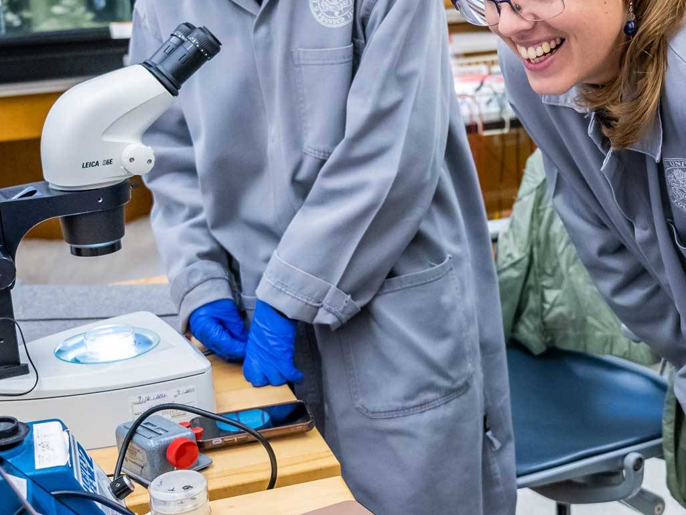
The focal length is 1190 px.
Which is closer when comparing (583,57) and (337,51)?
(583,57)

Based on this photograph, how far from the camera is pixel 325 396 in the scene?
5.91ft

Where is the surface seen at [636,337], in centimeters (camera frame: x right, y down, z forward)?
(48, 13, 196)

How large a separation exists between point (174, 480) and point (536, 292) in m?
1.18

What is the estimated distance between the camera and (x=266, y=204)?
69.8 inches

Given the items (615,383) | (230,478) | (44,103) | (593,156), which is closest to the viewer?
(230,478)

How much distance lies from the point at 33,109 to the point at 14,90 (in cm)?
7

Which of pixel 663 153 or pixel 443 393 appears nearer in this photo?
pixel 663 153

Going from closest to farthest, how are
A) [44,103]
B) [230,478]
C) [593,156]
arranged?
[230,478] → [593,156] → [44,103]

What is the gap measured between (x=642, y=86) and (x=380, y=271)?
47cm

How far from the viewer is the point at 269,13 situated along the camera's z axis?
1716mm

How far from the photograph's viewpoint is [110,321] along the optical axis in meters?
1.56

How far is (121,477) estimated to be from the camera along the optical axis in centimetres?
123

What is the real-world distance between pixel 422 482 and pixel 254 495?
57 centimetres

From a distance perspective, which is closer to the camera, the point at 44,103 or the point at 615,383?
the point at 615,383

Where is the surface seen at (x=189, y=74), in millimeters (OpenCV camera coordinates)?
(-185, -220, 1429)

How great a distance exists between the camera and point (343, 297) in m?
1.65

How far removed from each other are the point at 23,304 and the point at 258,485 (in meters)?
0.71

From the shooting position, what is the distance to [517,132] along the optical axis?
3.35 metres

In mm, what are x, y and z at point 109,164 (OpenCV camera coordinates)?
(-270, -108, 1378)

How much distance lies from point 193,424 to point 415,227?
1.64 ft

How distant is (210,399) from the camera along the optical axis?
142 centimetres

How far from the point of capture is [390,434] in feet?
5.72
